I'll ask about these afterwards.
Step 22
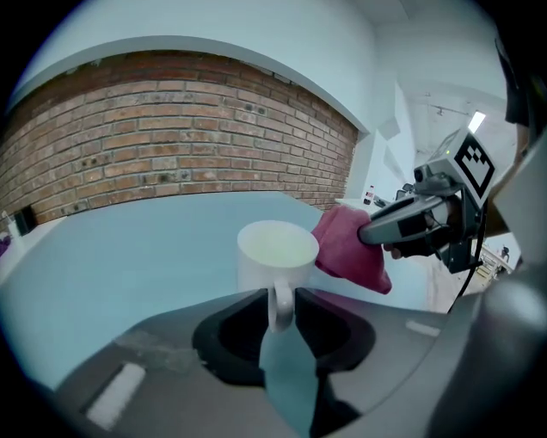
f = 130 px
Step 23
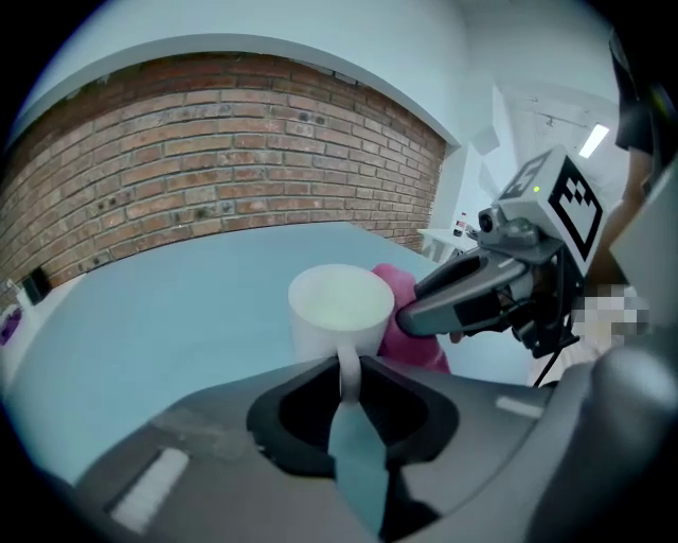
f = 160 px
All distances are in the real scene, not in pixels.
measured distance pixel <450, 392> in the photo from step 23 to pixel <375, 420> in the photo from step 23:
64 mm.
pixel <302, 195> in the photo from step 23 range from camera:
598 mm.
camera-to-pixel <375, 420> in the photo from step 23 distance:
84 mm.
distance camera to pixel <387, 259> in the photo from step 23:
415 mm.
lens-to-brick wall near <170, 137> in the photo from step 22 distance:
405 mm.
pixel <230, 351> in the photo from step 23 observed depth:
150 mm.
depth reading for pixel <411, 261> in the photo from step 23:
424 mm.
